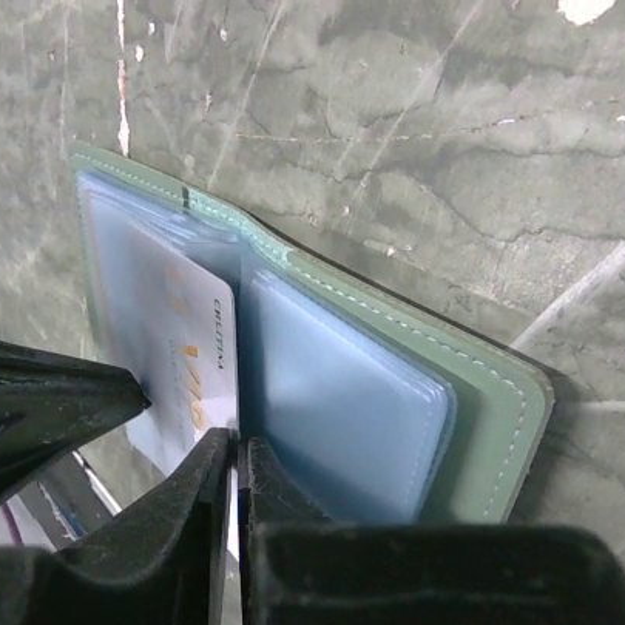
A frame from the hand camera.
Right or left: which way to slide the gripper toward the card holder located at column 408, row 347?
right
